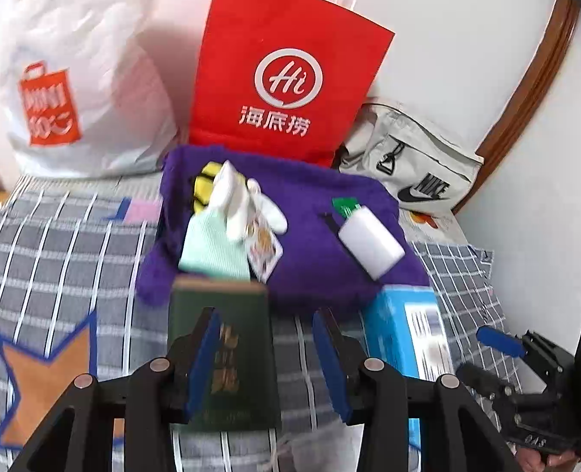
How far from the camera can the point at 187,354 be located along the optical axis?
7.9 centimetres

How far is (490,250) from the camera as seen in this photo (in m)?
0.536

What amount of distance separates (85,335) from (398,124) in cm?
50.2

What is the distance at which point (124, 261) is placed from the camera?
0.234 meters

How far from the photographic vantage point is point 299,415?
0.680ft

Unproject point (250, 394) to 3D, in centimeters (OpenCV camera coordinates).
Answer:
(-2.5, 10.7, 15.4)

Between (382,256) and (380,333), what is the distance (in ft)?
0.304

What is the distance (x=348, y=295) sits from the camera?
269 millimetres

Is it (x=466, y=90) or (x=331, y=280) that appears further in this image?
(x=466, y=90)

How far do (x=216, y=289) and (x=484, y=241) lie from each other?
2.447 ft

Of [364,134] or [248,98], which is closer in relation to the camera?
[248,98]

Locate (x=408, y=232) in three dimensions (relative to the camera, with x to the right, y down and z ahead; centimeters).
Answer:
(21.8, -0.8, 45.4)

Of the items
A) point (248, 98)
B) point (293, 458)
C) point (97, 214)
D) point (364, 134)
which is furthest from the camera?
point (364, 134)

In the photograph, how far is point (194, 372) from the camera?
0.074 metres

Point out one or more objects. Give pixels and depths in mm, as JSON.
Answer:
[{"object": "white sponge block", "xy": [372, 243], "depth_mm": 314}, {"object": "pale Nike bag", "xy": [413, 164], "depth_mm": 417}, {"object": "printed card", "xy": [266, 252], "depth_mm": 284}, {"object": "white plastic bag", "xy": [86, 78], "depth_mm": 157}, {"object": "checked bedcover", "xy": [56, 250], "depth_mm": 205}, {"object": "purple fluffy cloth", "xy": [305, 224], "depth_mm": 357}]

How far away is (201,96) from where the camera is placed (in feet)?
0.966

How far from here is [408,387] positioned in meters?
0.071

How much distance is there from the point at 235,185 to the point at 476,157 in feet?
1.698
